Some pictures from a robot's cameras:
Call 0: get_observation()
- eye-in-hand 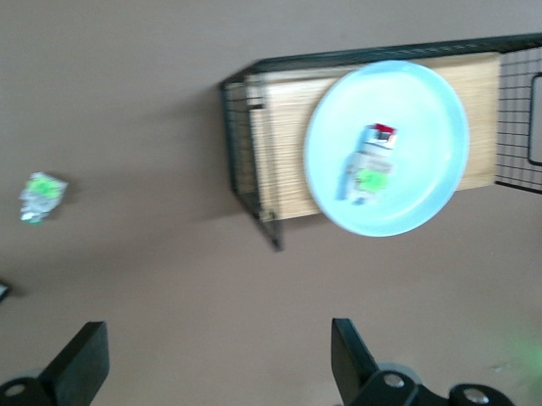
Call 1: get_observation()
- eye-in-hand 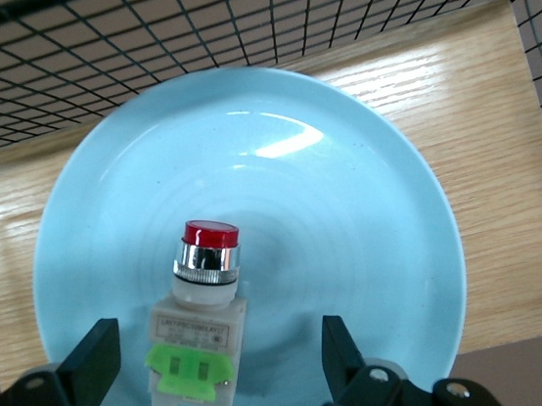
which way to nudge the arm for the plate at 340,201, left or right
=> right
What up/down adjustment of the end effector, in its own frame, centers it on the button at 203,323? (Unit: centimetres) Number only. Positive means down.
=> -0.9
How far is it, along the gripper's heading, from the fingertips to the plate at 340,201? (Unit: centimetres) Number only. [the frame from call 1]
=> 1.1
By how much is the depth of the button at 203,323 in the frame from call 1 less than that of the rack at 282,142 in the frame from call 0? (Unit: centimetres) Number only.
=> 23.2
